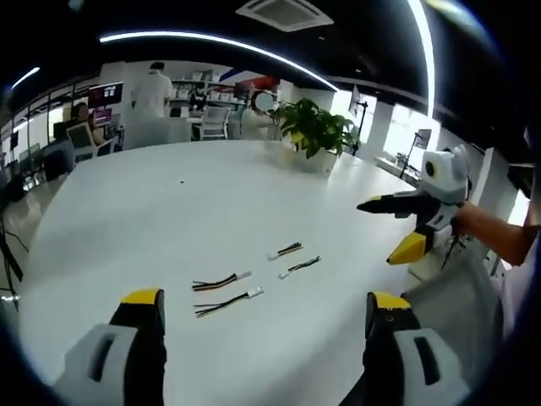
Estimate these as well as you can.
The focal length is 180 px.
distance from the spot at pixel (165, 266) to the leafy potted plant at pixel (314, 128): 28 inches
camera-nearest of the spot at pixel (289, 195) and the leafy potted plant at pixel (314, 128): The spot at pixel (289, 195)
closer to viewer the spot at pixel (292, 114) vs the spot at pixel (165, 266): The spot at pixel (165, 266)
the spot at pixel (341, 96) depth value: 180 inches
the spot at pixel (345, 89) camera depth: 168 inches
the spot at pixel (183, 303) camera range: 8 inches
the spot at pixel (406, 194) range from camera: 9 inches
